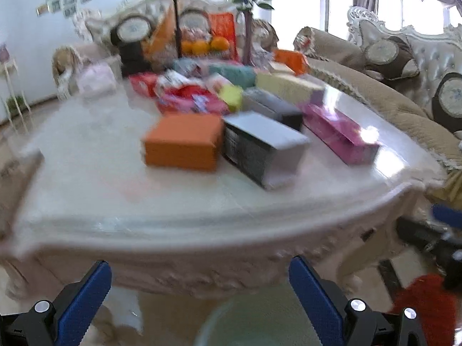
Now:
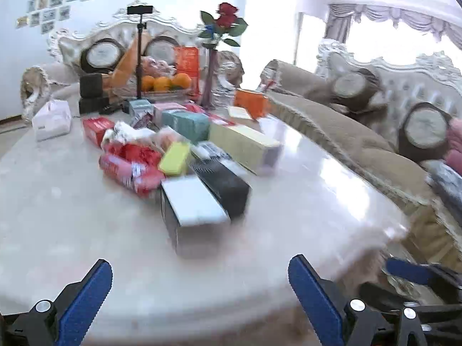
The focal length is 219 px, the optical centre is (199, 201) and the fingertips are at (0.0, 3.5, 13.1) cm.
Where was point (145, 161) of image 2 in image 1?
[203, 98]
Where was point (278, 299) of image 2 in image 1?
[341, 211]
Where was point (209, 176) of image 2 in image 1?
[269, 104]
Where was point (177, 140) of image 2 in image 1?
[229, 84]
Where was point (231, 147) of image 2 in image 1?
[279, 91]
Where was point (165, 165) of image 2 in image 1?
[225, 99]
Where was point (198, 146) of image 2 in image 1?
[248, 91]
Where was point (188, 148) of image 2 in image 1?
[241, 89]
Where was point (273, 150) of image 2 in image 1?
[318, 92]
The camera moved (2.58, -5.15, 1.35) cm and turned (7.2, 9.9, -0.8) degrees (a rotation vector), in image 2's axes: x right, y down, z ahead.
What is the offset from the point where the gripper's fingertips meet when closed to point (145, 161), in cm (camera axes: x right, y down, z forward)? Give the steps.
In image 1: (203, 98)
Lens distortion: too large to triangulate
Depth ≈ 27.1 cm
Right of the camera ≈ -6.9 cm
Down from the camera ≈ -5.1 cm
From the fingertips = (right, down, depth) - fingertips = (-6.9, -5.1, 27.1) - (0.0, 3.5, 13.1) = (-6.9, -8.6, 14.0) cm
Between the fingers? no
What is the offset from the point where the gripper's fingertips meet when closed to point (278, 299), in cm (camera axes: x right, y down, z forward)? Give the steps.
In image 1: (341, 211)
Lens distortion: too large to triangulate
Depth ≈ 16.3 cm
Right of the camera ≈ 6.7 cm
Down from the camera ≈ 8.3 cm
From the fingertips = (right, down, depth) - fingertips = (6.7, 8.3, 16.3) - (0.0, 3.5, 13.1) = (6.7, 4.8, 3.2) cm
Between the fingers? no
